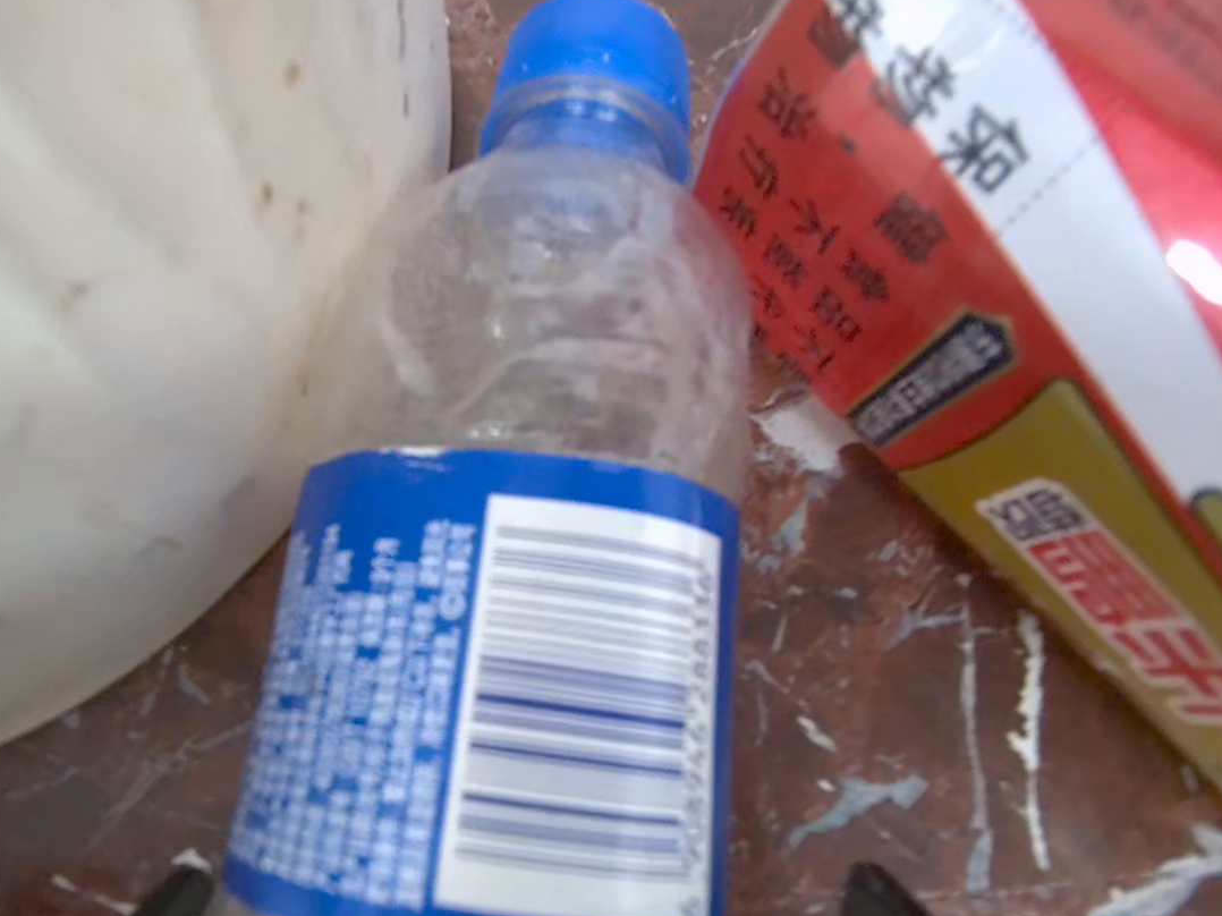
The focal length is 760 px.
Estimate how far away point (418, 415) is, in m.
0.080
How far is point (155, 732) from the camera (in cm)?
12.1
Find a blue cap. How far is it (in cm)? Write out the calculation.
Location: (599, 33)
Edge pixels: (501, 70), (688, 70)
Span in the image = 688 − 501 = 187 px
Real span ≈ 2.7 cm
Depth = focal length × real span / span in the image = 760 × 2.7 / 187 = 11.0 cm
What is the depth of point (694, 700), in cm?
7.3
